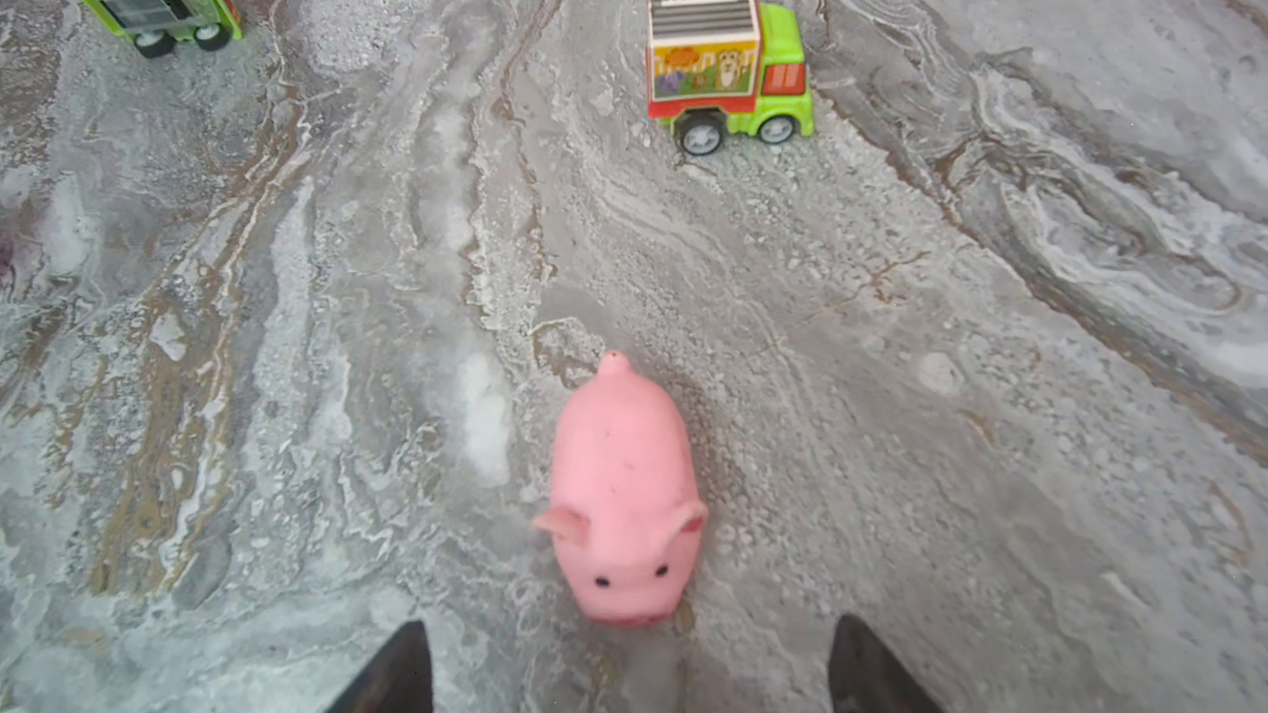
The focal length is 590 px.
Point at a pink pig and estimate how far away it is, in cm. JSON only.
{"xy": [624, 518], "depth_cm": 11.5}
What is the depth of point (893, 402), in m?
0.145
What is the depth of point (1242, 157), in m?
0.168
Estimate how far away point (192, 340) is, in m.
0.167
